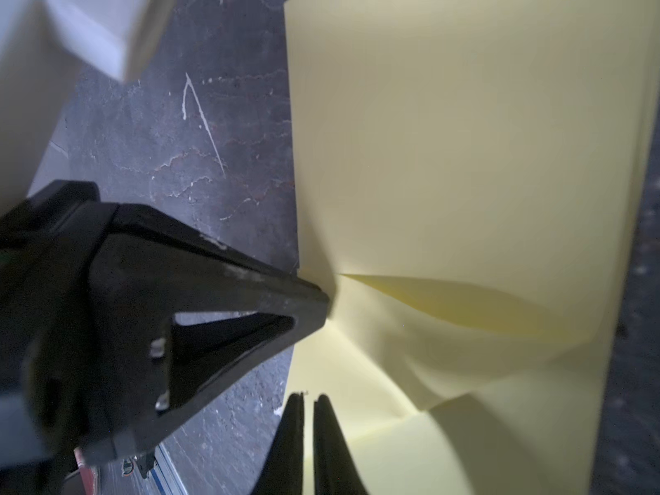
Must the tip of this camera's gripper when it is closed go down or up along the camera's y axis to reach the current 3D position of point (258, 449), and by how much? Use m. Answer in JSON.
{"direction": "down", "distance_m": 0.067}

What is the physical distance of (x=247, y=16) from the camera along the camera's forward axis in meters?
0.126

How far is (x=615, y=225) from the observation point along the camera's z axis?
67 millimetres

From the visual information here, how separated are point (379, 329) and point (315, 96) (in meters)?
0.089

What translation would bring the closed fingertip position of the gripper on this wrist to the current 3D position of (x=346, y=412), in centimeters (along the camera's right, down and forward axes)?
(1.5, 1.8, 3.0)

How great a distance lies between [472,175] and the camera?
3.21 inches

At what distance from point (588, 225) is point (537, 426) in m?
0.053

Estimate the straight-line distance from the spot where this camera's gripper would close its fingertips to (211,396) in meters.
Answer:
0.034

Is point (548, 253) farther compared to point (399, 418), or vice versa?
point (399, 418)

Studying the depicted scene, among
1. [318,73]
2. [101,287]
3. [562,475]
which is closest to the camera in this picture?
[101,287]

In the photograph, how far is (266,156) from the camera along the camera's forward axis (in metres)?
0.132

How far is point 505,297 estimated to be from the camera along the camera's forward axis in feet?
0.268

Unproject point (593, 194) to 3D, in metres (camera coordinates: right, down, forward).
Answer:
(0.060, -0.011, 0.068)

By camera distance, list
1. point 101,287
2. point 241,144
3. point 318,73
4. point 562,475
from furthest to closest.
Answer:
point 241,144 → point 318,73 → point 562,475 → point 101,287

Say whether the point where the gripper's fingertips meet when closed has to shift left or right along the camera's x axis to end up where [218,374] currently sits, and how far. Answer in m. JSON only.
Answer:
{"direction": "left", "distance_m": 0.032}

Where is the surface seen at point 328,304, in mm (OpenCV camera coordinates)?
(-1, 23, 120)

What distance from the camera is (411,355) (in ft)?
0.331

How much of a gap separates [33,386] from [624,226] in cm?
11.8

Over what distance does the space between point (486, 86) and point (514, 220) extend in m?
0.034

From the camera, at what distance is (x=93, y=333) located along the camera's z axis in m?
0.064

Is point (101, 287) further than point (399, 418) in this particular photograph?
No

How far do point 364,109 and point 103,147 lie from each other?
0.319m

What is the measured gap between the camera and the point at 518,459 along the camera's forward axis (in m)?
0.086

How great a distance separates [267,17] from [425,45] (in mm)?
76

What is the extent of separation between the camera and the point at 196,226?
7.11 inches

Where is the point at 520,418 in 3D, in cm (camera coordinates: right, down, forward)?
(5.4, 4.6, 8.4)
